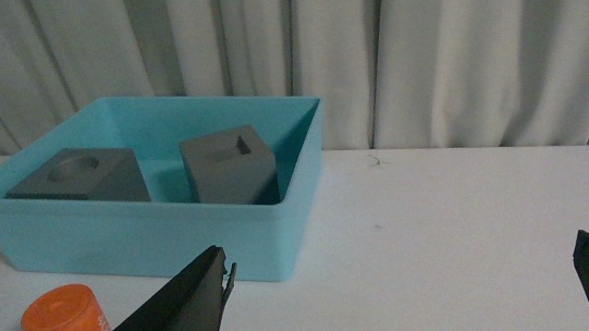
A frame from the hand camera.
If a gripper meant to grasp the leftmost of the orange cylinder at (62,323) or the square-recess gray cube at (230,163) in the image slipped onto the other one, which did it end up grasping?
the square-recess gray cube
Scanning the image from left to right, would you reach the orange cylinder at (62,323) after or before the gripper?
before
Would the orange cylinder at (62,323) need a longer hook than the square-recess gray cube at (230,163) to pull it in to the camera?
no
If this photo were converted to a disparity image with closer points shown lighter, which would be darker, the square-recess gray cube at (230,163) or the orange cylinder at (62,323)?
the square-recess gray cube
